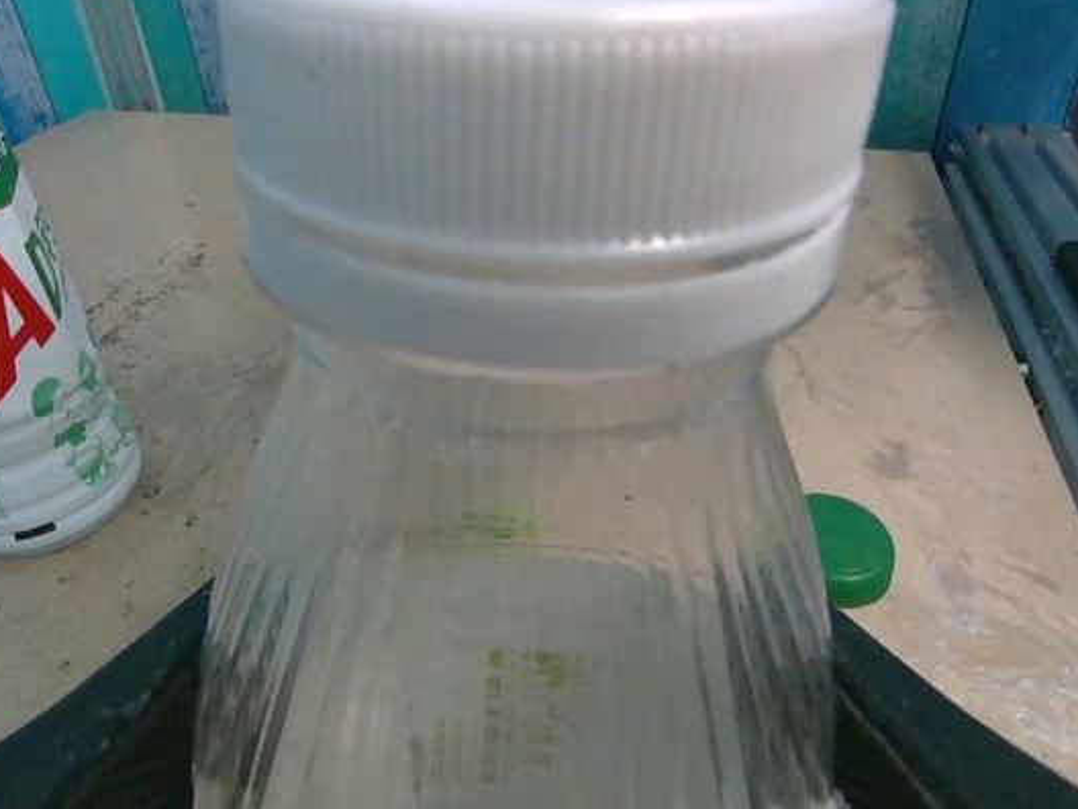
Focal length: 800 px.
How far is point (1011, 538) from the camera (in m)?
0.27
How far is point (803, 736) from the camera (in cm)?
6.2
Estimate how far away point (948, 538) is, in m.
0.27
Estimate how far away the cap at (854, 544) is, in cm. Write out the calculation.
Actual size ≈ 3.5 cm
Edge pixels: (845, 500), (868, 603)
Size in pixels = √((868 - 845)² + (603 - 500)²) = 106 px
Distance from the camera = focal length × actual size / size in pixels = 800 × 3.5 / 106 = 26.4 cm
